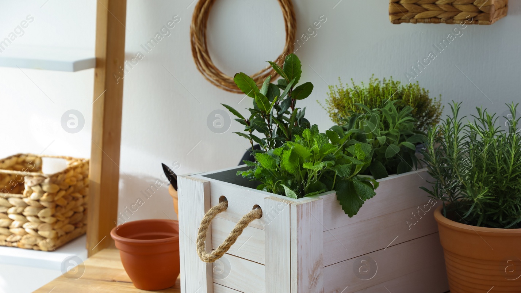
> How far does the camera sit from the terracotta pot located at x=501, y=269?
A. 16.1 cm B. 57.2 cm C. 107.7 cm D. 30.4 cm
C
